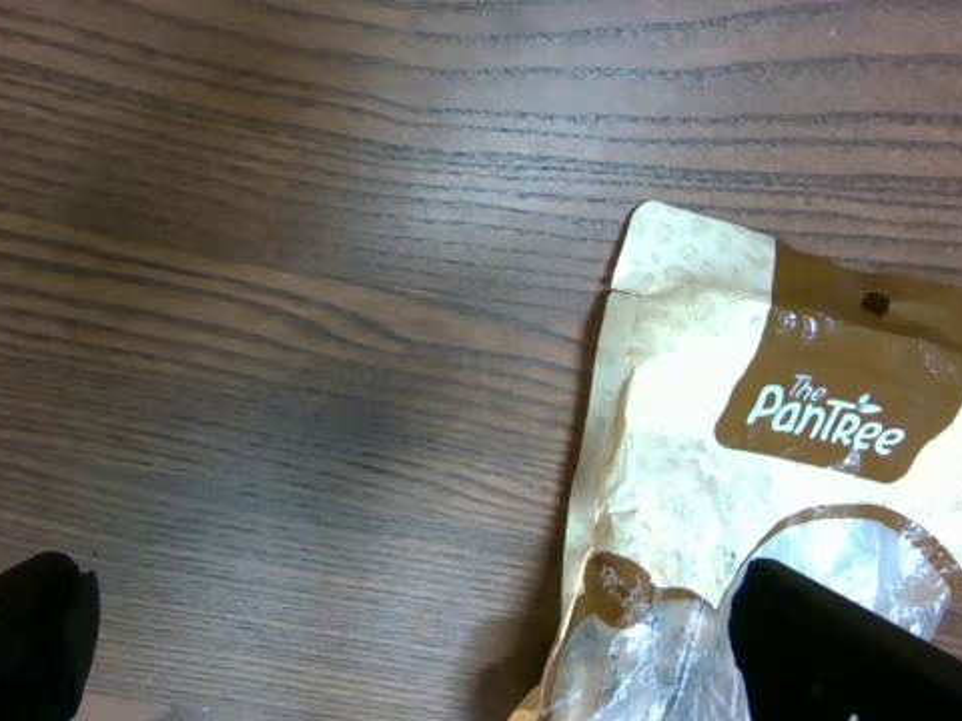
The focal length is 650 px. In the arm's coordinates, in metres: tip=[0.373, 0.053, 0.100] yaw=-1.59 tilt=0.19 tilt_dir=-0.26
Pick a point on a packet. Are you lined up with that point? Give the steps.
Packet: at (810, 437)
Going straight down, the gripper lands at: (377, 379)
Error right in the picture ~ 0.131 m
Error up in the picture ~ -0.014 m
Picture right, in the arm's axes = (cos(yaw), sin(yaw)) = (cos(-1.59), sin(-1.59)) = (-0.019, -1.000)
Picture up, in the arm's axes = (-sin(yaw), cos(yaw)) = (1.000, -0.019)
Move = error right * picture right + error up * picture up = 0.131 * (-0.019, -1.000) + (-0.014) * (1.000, -0.019) = (-0.016, -0.131) m
Goal = tip + move = (0.373, 0.053) + (-0.016, -0.131) = (0.357, -0.078) m
Distance to move = sqrt((-0.016)**2 + (-0.131)**2) = 0.132 m
Lined up (within 0.02 m)? 0.132 >= 0.02, so no
